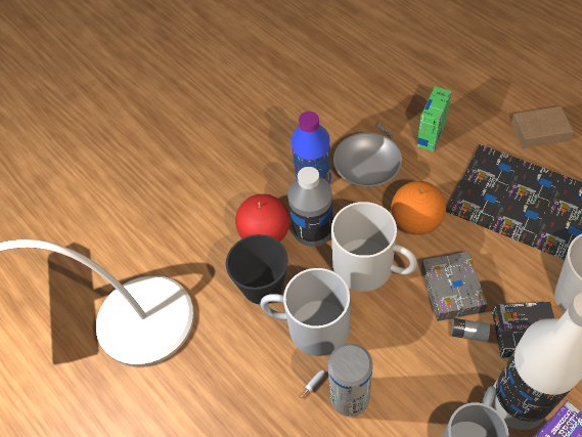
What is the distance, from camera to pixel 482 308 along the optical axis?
2.962 feet

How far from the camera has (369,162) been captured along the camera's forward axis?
1074 millimetres

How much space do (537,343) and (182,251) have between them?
55.7 centimetres

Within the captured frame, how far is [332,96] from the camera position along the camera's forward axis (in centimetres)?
116.6

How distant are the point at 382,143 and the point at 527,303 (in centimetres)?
36.0

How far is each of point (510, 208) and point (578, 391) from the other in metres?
0.296

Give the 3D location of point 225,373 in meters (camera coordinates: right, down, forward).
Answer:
(-0.090, 0.215, 0.900)

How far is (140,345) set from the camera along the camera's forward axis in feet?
2.997

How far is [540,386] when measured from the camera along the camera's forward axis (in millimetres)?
688

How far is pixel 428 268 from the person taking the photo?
930 millimetres

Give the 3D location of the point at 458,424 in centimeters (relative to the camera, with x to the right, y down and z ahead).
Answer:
(22.1, 27.1, 83.0)

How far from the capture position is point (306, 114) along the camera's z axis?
0.953 metres

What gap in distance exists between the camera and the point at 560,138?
106.1 cm

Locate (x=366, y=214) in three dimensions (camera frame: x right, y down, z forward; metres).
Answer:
(0.111, -0.006, 0.934)

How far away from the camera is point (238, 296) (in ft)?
3.158
